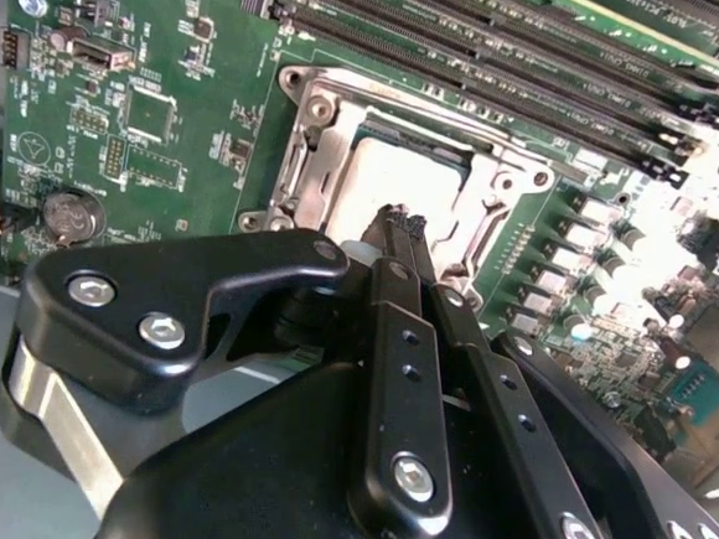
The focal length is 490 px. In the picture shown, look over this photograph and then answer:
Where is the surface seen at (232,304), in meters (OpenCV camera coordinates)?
(-0.024, 0.007, 0.092)

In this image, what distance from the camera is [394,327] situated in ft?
0.307

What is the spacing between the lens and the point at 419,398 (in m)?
0.078

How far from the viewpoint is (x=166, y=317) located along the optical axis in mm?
75

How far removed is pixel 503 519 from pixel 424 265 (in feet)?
0.254

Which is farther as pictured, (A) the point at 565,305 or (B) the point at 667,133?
(A) the point at 565,305

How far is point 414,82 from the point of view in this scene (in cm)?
16.4

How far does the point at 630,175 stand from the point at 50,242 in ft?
0.746

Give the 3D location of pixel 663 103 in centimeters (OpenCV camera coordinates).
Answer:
(10.0, -5.5, 16.0)

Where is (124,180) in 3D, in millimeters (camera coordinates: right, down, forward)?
(-90, -34, 186)

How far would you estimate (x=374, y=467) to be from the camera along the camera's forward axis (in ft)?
0.205

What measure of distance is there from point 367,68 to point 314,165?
1.45 inches

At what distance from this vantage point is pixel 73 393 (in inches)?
2.70

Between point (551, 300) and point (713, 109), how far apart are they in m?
0.082

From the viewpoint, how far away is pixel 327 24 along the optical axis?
0.154 m

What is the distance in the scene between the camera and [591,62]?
156 mm

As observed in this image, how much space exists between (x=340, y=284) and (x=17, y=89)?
0.149m

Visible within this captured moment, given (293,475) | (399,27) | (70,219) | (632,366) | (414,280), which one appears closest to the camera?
(293,475)

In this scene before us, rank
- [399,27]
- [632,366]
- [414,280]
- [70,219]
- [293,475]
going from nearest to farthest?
[293,475] → [414,280] → [399,27] → [70,219] → [632,366]

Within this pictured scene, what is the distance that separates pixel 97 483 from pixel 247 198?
13.4 centimetres

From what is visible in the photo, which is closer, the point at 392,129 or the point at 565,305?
the point at 392,129

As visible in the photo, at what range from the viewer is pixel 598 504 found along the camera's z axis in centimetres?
9.3

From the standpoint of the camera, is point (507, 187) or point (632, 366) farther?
point (632, 366)
